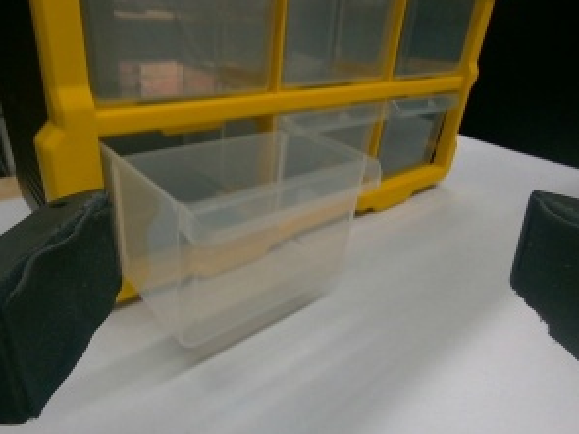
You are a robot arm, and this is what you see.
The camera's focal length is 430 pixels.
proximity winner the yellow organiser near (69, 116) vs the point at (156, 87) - The yellow organiser near (69, 116)
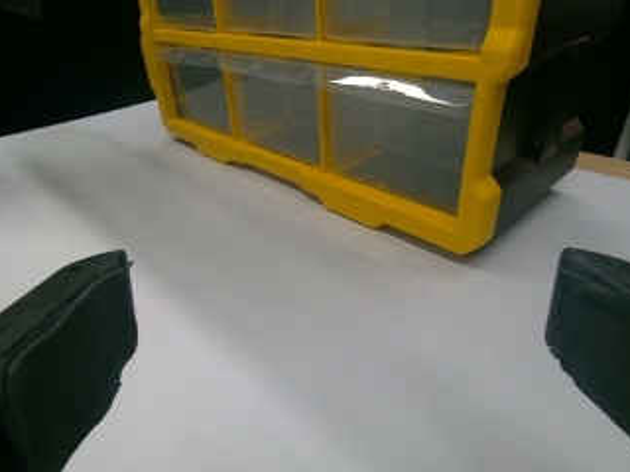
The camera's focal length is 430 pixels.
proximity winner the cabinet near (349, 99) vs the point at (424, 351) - The point at (424, 351)
